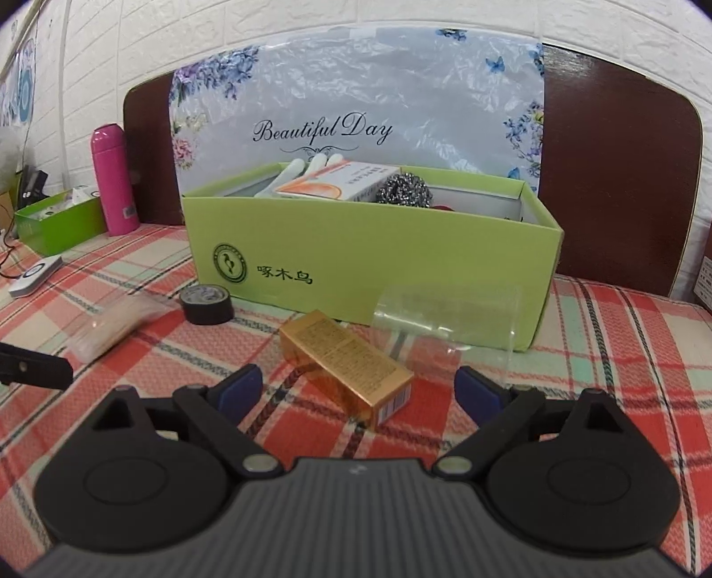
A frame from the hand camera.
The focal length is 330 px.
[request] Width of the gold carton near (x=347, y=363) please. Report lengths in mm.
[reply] 37 mm
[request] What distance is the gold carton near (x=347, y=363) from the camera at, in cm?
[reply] 17.1 cm
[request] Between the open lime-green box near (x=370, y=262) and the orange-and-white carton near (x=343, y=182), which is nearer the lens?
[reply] The open lime-green box
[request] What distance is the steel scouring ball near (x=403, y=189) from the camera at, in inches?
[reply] 9.1 in
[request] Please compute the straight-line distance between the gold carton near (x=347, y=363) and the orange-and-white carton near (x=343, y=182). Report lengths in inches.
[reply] 5.8 in
